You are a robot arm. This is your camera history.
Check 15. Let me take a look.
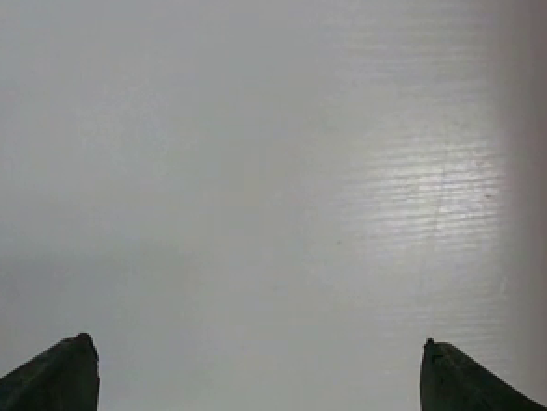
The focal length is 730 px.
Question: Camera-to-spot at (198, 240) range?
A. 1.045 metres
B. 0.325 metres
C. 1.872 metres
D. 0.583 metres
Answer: B. 0.325 metres

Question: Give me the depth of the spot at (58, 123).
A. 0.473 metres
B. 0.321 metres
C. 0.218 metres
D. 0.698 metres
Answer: B. 0.321 metres

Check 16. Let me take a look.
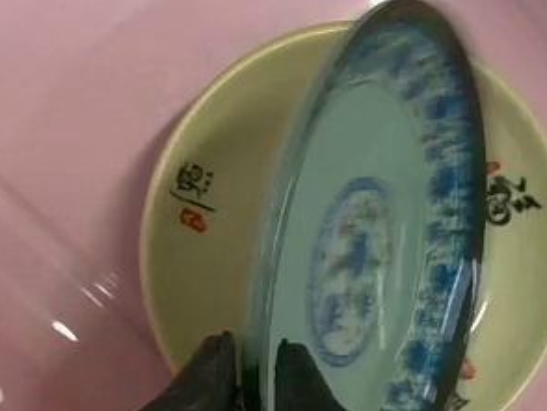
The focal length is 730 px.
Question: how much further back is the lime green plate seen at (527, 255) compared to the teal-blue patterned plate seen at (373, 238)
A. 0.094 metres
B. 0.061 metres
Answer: B. 0.061 metres

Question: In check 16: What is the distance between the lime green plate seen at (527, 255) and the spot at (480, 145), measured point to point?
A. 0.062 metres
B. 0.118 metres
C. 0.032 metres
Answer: A. 0.062 metres

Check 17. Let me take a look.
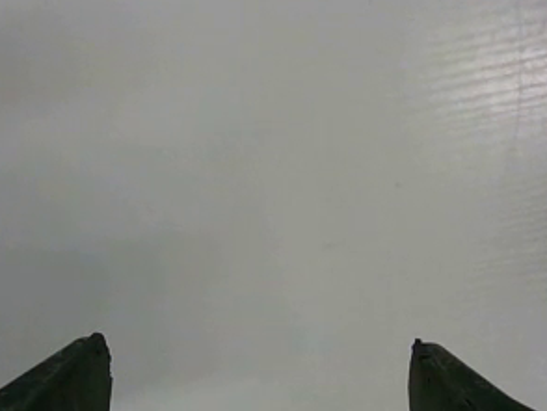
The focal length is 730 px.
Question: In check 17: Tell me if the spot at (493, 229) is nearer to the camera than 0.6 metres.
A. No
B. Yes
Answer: B. Yes

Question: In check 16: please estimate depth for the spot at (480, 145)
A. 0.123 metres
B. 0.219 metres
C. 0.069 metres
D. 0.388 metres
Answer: B. 0.219 metres

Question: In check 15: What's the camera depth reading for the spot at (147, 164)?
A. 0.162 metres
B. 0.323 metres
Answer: B. 0.323 metres

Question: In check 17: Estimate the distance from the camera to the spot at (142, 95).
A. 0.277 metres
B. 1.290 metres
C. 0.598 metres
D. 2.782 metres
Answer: A. 0.277 metres

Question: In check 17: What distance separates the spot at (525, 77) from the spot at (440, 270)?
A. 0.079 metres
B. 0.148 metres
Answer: A. 0.079 metres

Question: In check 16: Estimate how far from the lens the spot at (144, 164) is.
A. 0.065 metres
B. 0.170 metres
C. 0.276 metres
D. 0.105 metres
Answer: C. 0.276 metres

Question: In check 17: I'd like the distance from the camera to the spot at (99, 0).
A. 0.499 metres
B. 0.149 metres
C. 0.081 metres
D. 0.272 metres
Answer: D. 0.272 metres

